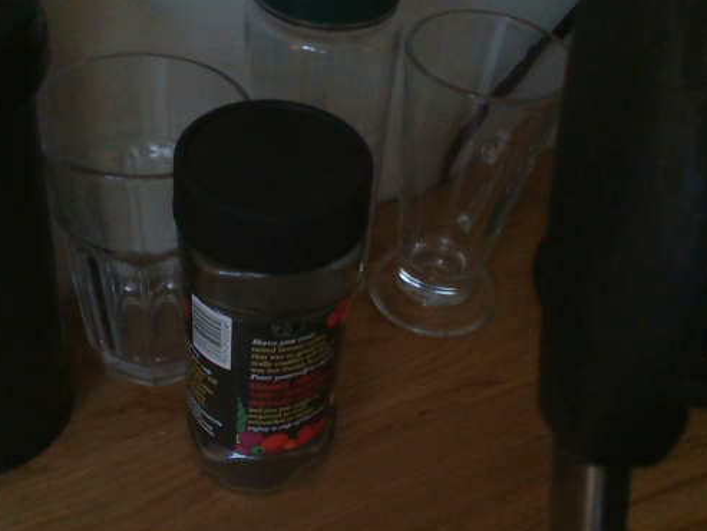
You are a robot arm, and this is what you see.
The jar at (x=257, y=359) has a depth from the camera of 32cm.
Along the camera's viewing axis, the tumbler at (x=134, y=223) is 34cm out.
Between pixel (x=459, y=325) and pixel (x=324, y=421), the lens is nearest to pixel (x=324, y=421).
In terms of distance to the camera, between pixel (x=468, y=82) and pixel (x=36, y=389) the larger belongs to pixel (x=468, y=82).
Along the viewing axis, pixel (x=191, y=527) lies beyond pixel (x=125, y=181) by 6cm.
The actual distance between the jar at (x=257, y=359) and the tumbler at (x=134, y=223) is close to 8cm.
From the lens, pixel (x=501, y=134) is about 39cm away.
